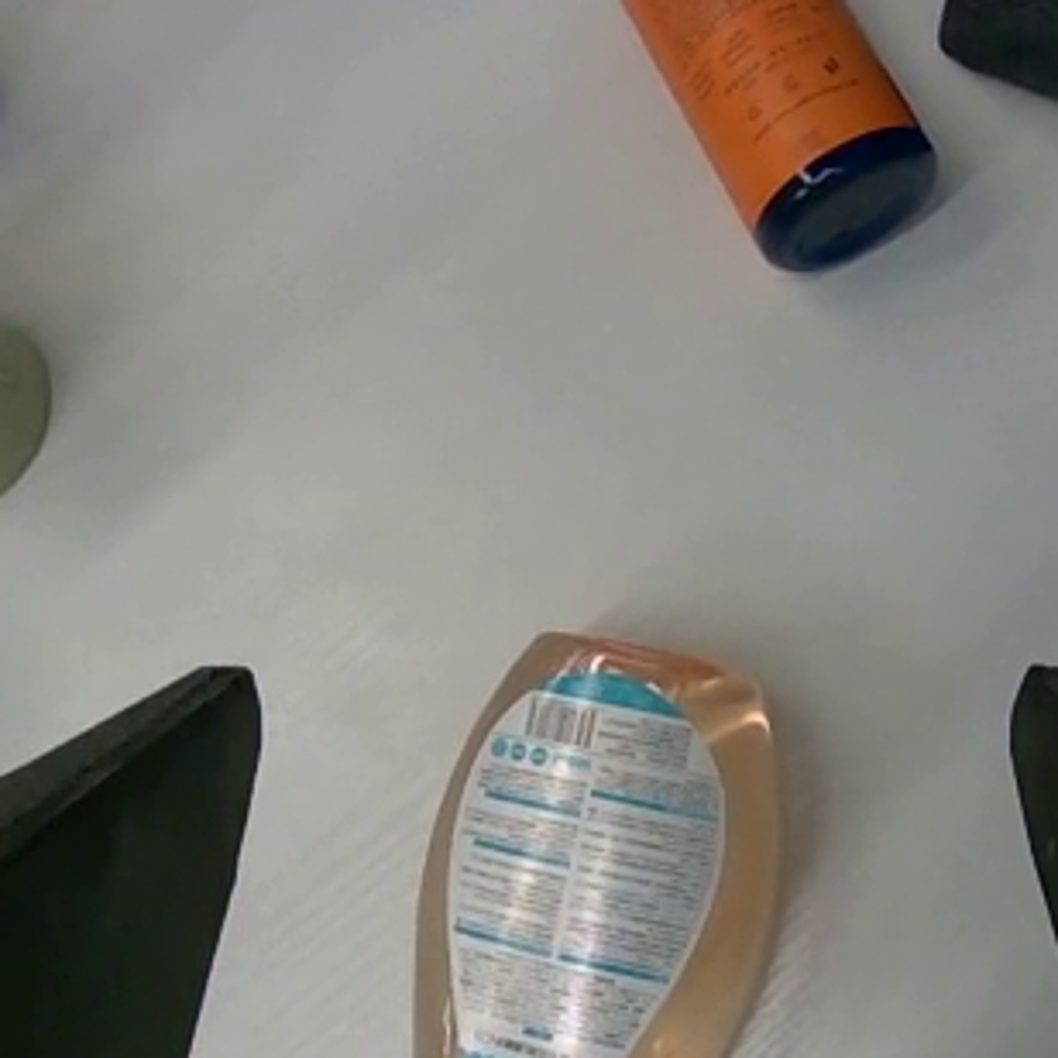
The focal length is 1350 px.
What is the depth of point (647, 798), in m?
0.332
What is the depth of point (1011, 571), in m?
0.375
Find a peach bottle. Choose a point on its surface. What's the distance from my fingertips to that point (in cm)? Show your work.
Where the fingertips would meet: pixel (629, 702), depth ~ 14.9 cm
Peach bottle: pixel (565, 1028), depth ~ 32.1 cm
Ahead = object depth - fingertip depth = 32.1 - 14.9 = 17.2 cm
Right of the fingertips ~ -1.8 cm
Down from the fingertips ~ 10.1 cm
Distance = sqrt(ahead**2 + right**2 + down**2) = sqrt(17.2**2 + (-1.8)**2 + 10.1**2) = 20.0 cm
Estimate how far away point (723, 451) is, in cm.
39.7
